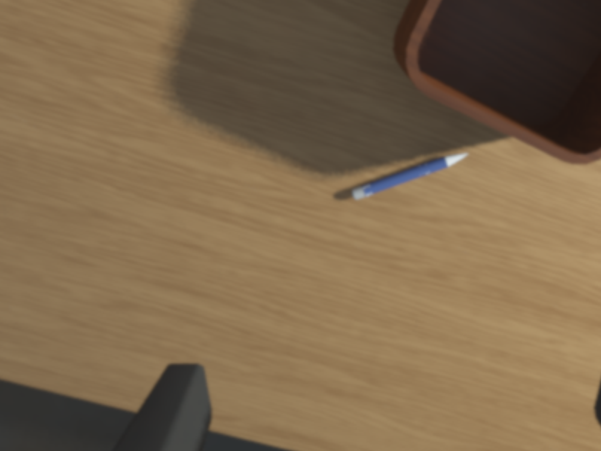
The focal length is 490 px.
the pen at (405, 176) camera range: 0.40m.
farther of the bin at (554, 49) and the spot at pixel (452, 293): The spot at pixel (452, 293).
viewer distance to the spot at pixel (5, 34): 0.39m.
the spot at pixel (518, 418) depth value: 0.51m.
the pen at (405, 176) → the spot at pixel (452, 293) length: 0.13m.
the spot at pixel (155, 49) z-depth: 0.39m.
